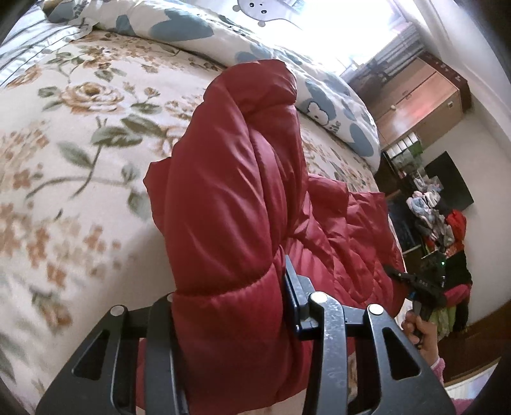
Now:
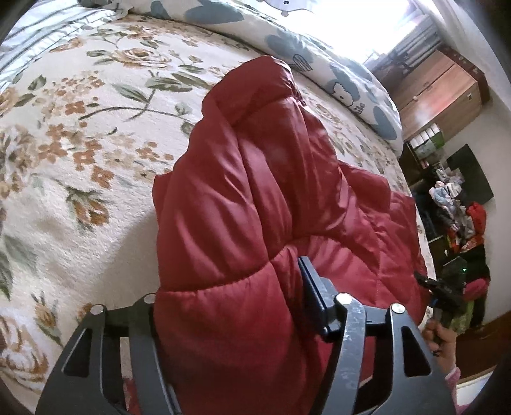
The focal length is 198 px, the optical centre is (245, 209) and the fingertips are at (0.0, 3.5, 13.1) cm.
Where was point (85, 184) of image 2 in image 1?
[44, 285]
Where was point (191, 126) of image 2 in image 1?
[138, 197]
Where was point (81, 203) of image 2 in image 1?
[46, 307]
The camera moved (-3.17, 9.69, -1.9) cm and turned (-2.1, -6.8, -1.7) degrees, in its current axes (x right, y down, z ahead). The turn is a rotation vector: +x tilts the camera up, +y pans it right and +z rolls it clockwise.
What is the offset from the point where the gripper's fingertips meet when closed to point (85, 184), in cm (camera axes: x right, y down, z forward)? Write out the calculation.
Same point in image 1: (44, 285)
Lens distortion: too large to triangulate
Estimated depth: about 15.7 cm
Right of the camera: about -17.0 cm
Down from the camera: about -2.7 cm
From the fingertips = (right, down, depth) - fingertips = (-17.0, -2.7, 15.7) - (0.0, 3.5, 13.1) = (-17.0, -6.2, 2.6) cm
Between the fingers? no
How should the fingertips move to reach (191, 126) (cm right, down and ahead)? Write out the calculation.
Same point in image 1: (138, 197)
Lens distortion: too large to triangulate
Estimated depth: about 27.3 cm
Right of the camera: about -8.2 cm
Down from the camera: about -12.5 cm
From the fingertips = (right, down, depth) - fingertips = (-8.2, -12.5, 27.3) - (0.0, 3.5, 13.1) = (-8.2, -16.0, 14.2) cm
Between the fingers? no
